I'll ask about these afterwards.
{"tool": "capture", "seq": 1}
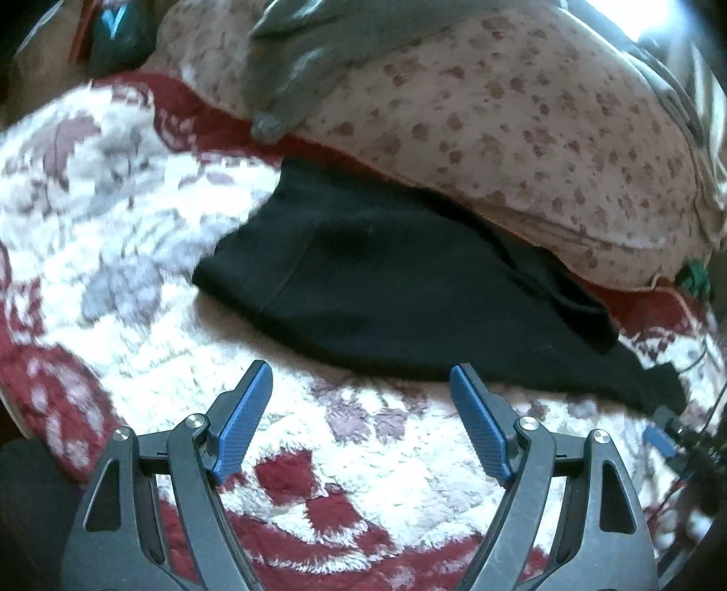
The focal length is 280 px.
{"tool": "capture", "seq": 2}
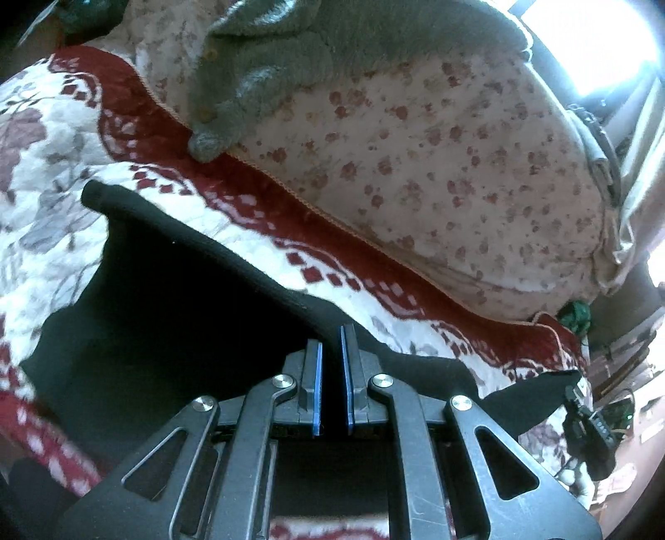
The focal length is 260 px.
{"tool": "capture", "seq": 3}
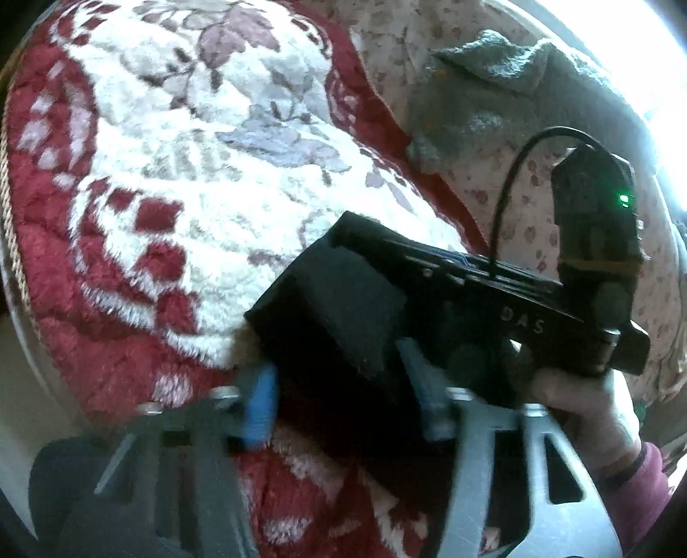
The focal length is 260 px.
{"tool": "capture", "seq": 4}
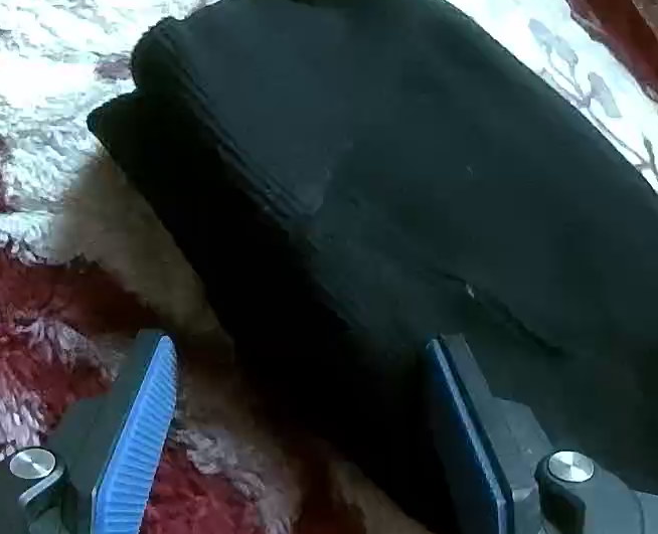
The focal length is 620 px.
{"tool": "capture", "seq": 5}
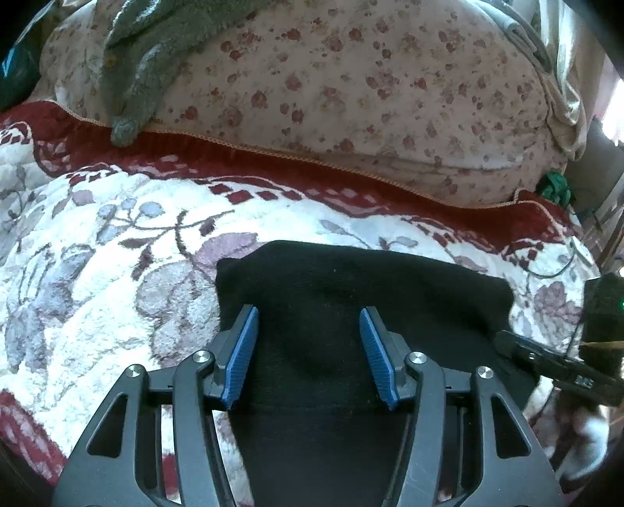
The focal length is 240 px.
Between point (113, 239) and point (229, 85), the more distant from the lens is point (229, 85).
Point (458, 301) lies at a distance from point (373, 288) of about 7.1 cm.
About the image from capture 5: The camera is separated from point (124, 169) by 24.9 cm.
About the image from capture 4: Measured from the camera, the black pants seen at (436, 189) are 15.6 cm away.
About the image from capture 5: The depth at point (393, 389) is 6.7 cm.
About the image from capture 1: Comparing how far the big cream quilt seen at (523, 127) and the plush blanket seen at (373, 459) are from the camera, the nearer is the plush blanket.
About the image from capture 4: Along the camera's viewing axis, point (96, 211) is 14.4 cm out.
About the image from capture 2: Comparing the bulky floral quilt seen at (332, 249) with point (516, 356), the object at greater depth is point (516, 356).
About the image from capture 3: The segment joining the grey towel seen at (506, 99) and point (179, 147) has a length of 49.2 cm.
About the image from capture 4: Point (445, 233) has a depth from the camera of 15.2 cm.
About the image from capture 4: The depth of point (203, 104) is 11.6 cm.
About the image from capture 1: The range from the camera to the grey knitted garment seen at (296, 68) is 31.2 cm.
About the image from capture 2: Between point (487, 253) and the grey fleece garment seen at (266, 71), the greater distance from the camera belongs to point (487, 253).
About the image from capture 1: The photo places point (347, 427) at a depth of 13.8 cm.
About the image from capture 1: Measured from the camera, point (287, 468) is 11.8 cm away.
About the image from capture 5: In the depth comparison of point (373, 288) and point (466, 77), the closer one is point (373, 288).
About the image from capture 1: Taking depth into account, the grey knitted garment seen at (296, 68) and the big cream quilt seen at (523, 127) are 38.0 cm apart.
